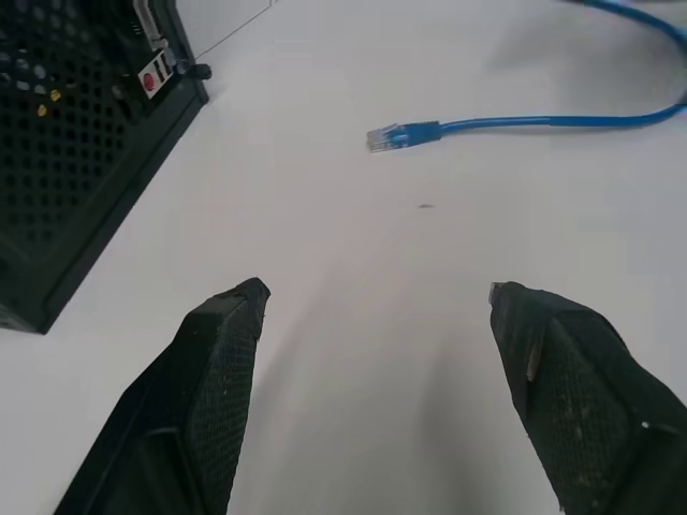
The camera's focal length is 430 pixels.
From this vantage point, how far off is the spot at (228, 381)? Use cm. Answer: 7.5 cm
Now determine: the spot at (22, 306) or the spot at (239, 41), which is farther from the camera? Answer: the spot at (239, 41)
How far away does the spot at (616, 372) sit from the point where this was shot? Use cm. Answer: 6.3 cm
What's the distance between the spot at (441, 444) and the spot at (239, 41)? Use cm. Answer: 34.2 cm
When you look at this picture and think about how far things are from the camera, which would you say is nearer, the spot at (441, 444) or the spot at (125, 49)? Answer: the spot at (441, 444)
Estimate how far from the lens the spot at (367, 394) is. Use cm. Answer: 13.9 cm
